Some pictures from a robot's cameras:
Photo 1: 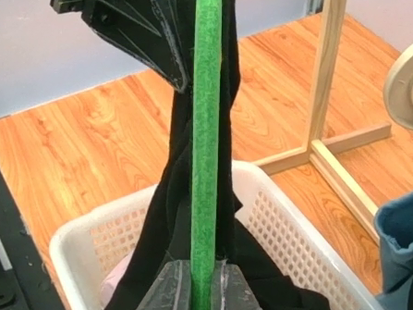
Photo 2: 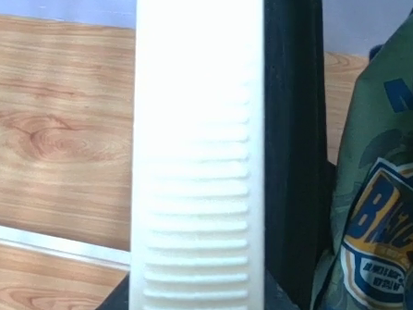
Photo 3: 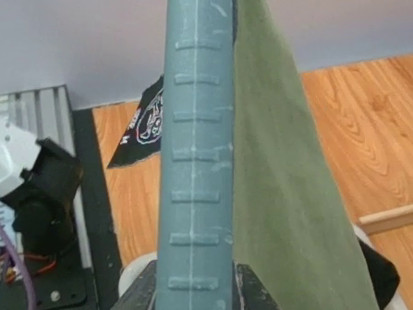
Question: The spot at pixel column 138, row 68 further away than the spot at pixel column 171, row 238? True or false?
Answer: True.

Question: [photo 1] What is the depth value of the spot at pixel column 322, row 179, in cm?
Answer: Roughly 84.8cm.

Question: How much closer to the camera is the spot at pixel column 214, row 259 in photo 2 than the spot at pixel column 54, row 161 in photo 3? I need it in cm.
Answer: 57.5cm.

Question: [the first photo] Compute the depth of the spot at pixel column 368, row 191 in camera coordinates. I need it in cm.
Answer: Roughly 83.4cm.

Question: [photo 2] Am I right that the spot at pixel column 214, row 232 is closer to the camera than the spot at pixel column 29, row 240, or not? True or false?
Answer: True.

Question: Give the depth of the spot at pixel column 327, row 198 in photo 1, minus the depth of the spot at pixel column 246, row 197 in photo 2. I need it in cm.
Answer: 73.9cm.

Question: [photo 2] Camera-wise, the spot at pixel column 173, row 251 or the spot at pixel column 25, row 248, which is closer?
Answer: The spot at pixel column 173, row 251.

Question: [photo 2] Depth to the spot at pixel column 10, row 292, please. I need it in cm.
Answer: Roughly 57.5cm.

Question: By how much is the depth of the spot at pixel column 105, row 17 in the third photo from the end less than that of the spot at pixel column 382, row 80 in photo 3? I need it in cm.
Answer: 57.4cm.

